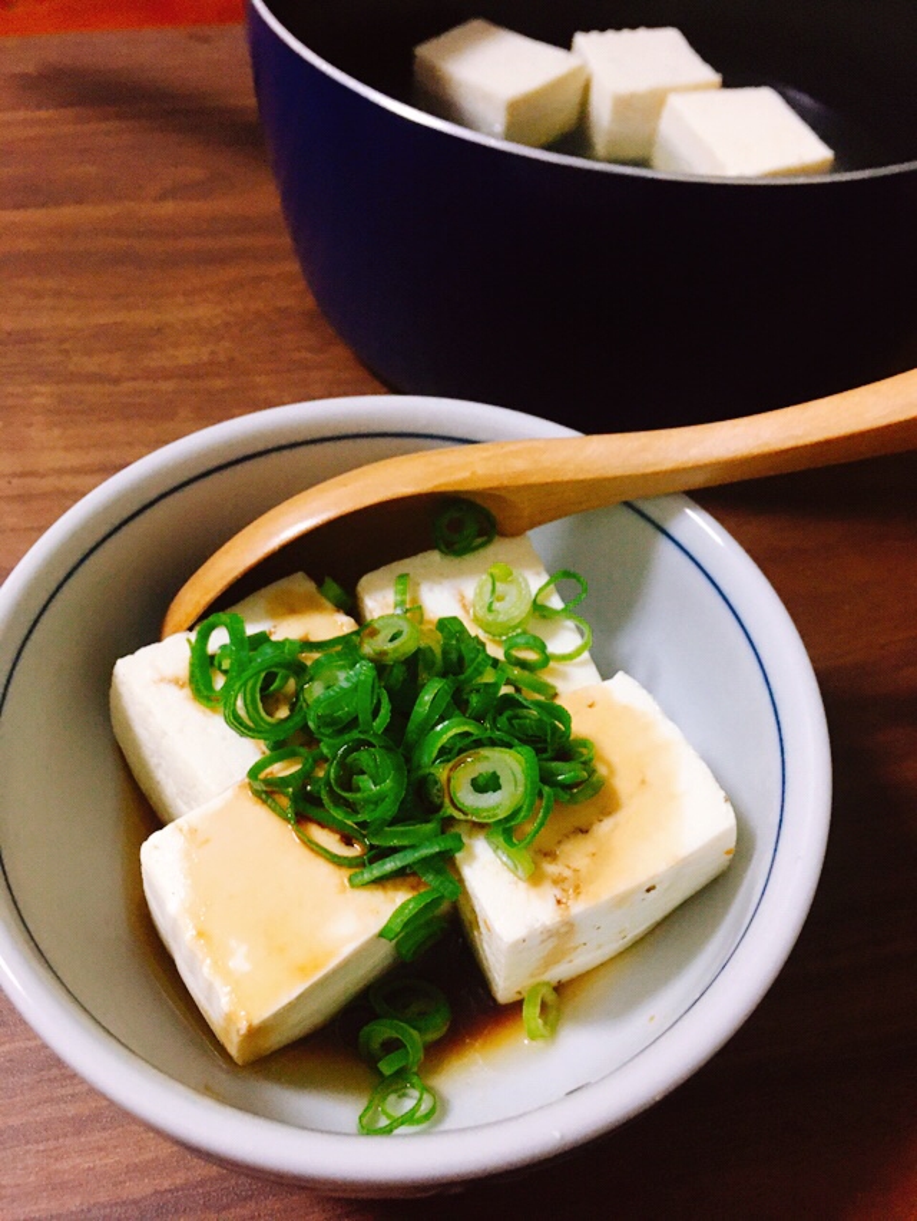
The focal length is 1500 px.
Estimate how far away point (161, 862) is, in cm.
24.3
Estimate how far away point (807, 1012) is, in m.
0.26
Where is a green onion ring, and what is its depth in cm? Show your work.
Position in the image: (407, 859)
Endpoints: (348, 882), (460, 837)
Apparent size = √((460 - 348)² + (882 - 837)²) = 121 px
Physical size ≈ 1.9 cm
Distance = focal length × physical size / apparent size = 1500 × 1.9 / 121 = 23.6 cm
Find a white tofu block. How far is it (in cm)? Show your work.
Position in the image: (601, 850)
Endpoints: (492, 990), (687, 741)
Apparent size = √((687 - 492)² + (990 - 741)²) = 316 px
Physical size ≈ 5.2 cm
Distance = focal length × physical size / apparent size = 1500 × 5.2 / 316 = 24.7 cm
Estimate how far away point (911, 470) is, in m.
0.34
